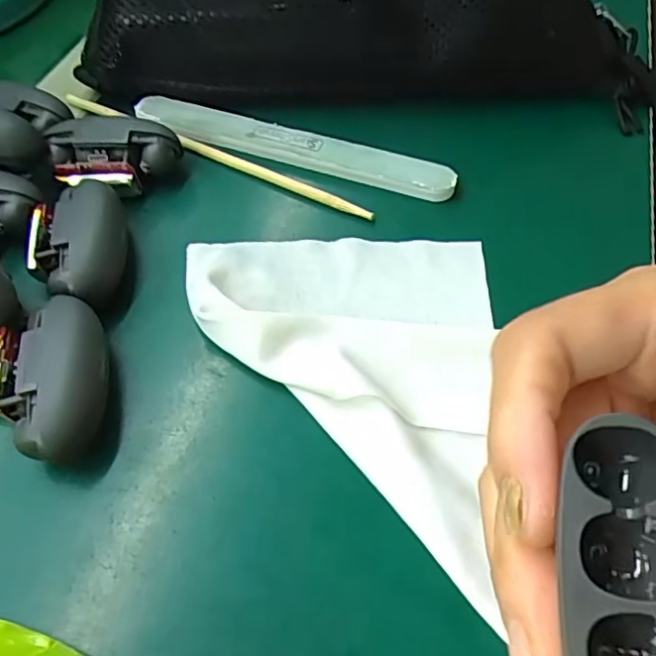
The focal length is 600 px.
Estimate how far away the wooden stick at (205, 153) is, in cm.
30.9
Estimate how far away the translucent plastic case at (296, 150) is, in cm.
30.8
